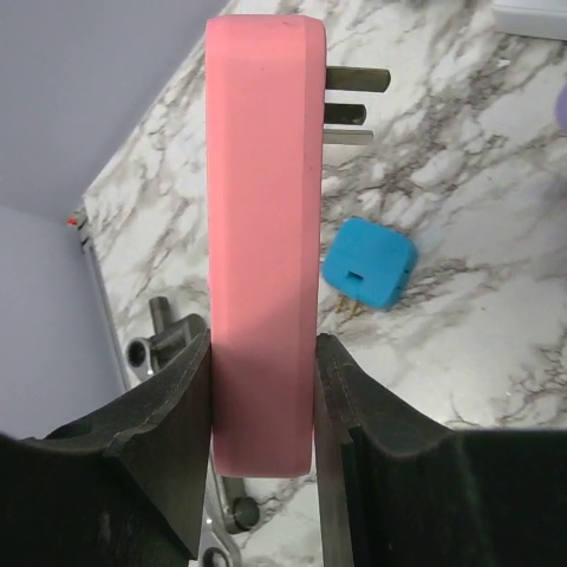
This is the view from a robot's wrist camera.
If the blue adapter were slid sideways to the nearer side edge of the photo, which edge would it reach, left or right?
right
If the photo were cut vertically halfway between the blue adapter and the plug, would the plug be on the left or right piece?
left
